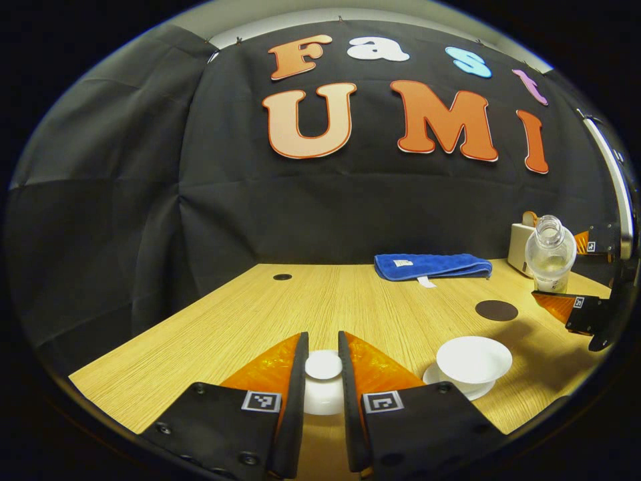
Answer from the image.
[request] Depth reading at the round dark coaster located at (496, 310)?
[reply] ~0.285m
[request] The white teacup lid located at (323, 365) — depth?
[reply] ~0.099m
[request] For this image, is the camera closer to the spot at (439, 280) or not, when compared with the tabletop located at (266, 313)?
[reply] No
